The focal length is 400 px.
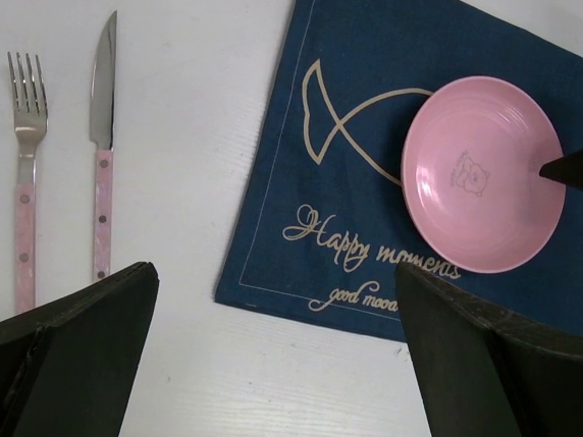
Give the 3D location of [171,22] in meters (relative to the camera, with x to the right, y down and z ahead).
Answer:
(-0.105, -0.172, 0.351)

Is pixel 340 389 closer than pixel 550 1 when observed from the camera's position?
Yes

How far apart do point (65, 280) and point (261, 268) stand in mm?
162

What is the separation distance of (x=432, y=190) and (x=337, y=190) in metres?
0.102

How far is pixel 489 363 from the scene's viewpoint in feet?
0.263

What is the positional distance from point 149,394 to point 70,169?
19.9cm

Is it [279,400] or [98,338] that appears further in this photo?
[279,400]

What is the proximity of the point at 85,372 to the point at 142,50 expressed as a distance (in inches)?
12.44

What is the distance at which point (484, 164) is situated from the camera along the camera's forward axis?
16.74 inches

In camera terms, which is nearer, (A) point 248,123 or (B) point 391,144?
(A) point 248,123

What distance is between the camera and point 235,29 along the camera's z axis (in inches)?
14.42

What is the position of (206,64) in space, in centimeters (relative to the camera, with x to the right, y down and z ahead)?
(-7.6, -13.7, 35.8)

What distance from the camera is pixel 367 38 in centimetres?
39.9

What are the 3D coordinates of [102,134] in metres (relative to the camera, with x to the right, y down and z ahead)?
(-0.158, -0.070, 0.332)

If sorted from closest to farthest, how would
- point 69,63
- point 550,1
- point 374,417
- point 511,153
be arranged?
point 69,63
point 374,417
point 511,153
point 550,1

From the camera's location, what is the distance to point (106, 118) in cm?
33.3

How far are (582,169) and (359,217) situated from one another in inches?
8.90

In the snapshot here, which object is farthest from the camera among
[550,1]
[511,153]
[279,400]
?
[550,1]

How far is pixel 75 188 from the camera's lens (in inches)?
12.80

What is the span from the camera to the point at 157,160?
0.343 metres

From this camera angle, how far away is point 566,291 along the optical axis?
1.484ft

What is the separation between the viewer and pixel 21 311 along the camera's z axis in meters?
0.309

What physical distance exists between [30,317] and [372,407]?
1.192 feet
